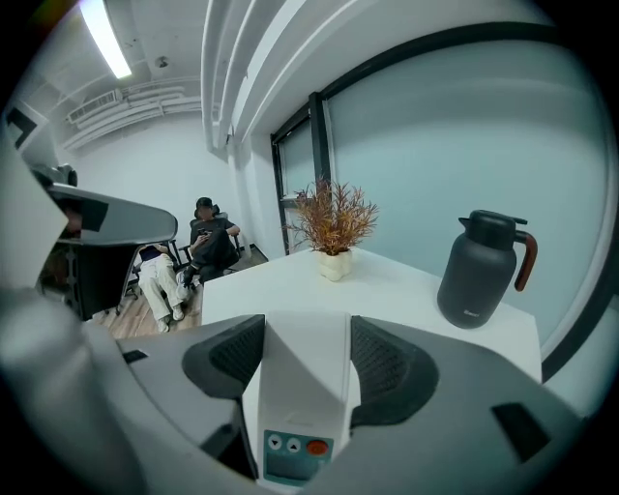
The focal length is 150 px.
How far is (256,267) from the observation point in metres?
0.542

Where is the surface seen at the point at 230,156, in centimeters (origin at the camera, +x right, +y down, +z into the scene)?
(-124.6, -143.1, 196.2)

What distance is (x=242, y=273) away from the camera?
19.88 inches

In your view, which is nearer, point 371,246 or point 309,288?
point 309,288

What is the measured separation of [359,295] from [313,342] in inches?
11.77

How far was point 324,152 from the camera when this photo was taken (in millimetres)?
1008

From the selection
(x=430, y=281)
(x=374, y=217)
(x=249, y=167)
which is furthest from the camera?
(x=249, y=167)

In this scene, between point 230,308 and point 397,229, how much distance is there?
88.8 cm

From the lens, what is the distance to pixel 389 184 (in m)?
0.741

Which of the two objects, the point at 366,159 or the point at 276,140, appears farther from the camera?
the point at 276,140

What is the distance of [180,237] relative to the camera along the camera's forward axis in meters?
2.157

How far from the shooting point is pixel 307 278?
17.51 inches

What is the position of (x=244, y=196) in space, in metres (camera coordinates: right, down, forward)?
(-1.116, -0.846, 2.346)

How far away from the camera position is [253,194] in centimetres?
194.9

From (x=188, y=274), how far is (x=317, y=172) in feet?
4.306

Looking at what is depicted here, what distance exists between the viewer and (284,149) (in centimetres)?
160.0

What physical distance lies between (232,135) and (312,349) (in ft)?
9.011
